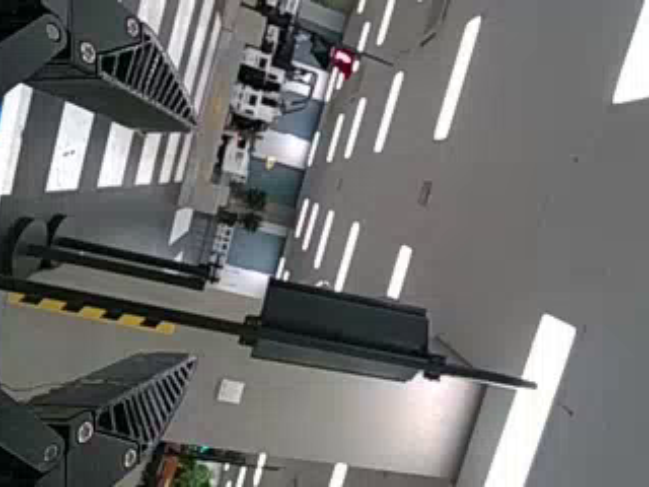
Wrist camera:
The spot at pixel x=435, y=74 and the spot at pixel x=266, y=165: distance in feet?
Answer: About 15.5 ft
What depth would a depth sensor at the camera report for the spot at pixel x=562, y=366 in feet?
Answer: About 6.9 ft
In this image, which is closer: the spot at pixel x=215, y=445 or the spot at pixel x=465, y=376?
Answer: The spot at pixel x=465, y=376
distance from the spot at pixel x=564, y=100 to the spot at pixel x=465, y=376 in feet?
Answer: About 6.1 ft
Quick one: depth of the spot at pixel x=564, y=100 in feet?
Answer: About 8.4 ft
Tell me: the spot at pixel x=435, y=74 or the spot at pixel x=621, y=465, which is nearer the camera?
Answer: The spot at pixel x=621, y=465
Estimate the camera's range to the spot at pixel x=266, y=165. [feet]
Answer: About 29.2 ft
